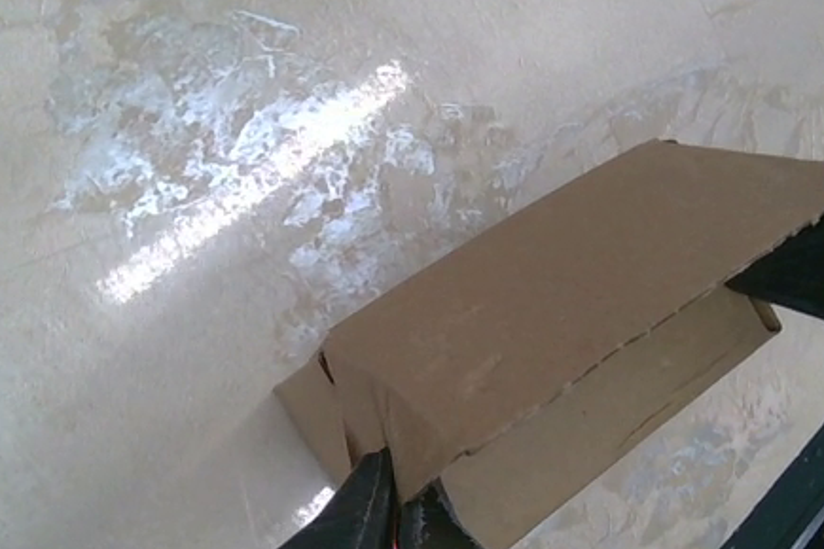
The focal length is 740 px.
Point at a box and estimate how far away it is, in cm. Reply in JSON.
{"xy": [559, 315], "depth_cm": 13.7}
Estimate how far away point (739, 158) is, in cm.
17.4
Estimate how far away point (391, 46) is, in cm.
27.2
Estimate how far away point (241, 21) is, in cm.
25.3
